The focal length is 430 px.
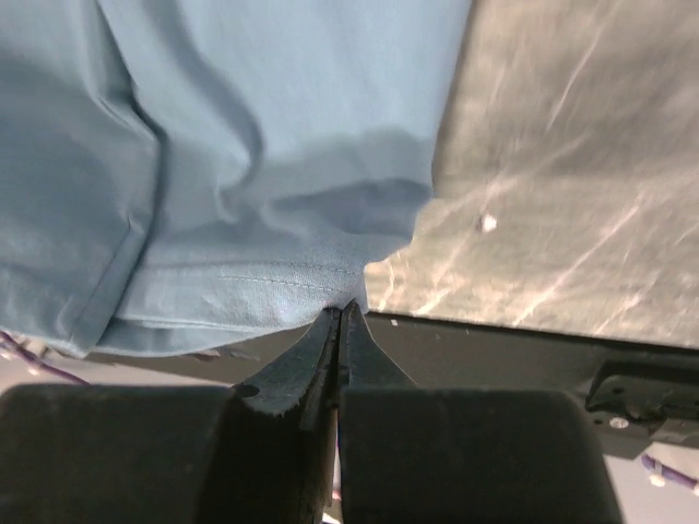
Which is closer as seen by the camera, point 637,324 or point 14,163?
point 14,163

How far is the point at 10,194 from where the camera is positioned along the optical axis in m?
0.176

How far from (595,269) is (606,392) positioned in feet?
0.320

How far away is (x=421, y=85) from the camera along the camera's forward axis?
0.146 metres

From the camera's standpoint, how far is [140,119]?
0.182 meters

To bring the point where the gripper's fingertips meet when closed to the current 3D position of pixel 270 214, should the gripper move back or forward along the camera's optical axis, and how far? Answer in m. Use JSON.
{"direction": "forward", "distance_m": 0.035}

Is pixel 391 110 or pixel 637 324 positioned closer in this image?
pixel 391 110

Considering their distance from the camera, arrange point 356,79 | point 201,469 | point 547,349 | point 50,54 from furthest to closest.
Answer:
point 547,349 → point 50,54 → point 356,79 → point 201,469

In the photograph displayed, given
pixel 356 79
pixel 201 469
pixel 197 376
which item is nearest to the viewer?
pixel 201 469

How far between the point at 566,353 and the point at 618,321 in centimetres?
3.7

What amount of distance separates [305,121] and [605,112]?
108 mm

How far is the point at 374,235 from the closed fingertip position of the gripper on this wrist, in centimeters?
4.0

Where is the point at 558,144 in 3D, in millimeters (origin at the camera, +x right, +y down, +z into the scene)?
(74, -43, 158)

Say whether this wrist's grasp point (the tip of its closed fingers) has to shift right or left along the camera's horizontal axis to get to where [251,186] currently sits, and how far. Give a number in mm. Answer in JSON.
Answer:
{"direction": "left", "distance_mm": 41}

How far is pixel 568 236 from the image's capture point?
7.29 inches

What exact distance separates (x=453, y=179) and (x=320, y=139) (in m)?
0.057

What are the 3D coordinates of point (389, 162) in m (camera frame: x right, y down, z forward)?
(0.012, -0.039, 0.169)

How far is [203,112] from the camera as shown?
0.565 feet

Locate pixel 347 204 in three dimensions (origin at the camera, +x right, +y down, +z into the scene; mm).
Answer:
(-4, -23, 177)

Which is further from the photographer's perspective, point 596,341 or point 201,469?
point 596,341

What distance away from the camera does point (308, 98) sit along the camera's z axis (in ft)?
0.531

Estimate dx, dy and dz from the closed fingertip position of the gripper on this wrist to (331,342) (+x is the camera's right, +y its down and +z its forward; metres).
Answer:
(-0.001, 0.002, -0.044)

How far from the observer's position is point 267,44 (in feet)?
0.494

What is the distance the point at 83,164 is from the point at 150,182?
1.12 inches

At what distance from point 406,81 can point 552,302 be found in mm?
136

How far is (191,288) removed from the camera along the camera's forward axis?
174mm

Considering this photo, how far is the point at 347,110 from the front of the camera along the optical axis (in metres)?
0.161
